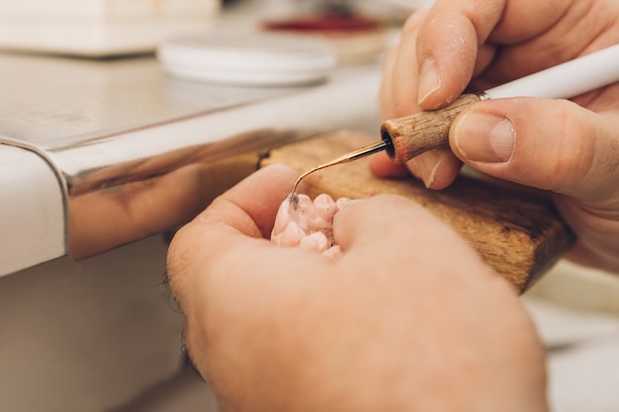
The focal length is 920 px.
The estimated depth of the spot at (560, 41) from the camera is 30.4 cm.
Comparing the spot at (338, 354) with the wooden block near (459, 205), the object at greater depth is the wooden block near (459, 205).
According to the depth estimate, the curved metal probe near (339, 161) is 24.7 cm from the camera.
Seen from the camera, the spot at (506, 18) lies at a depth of 29.4 cm.
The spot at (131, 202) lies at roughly 24.1 cm from the camera.
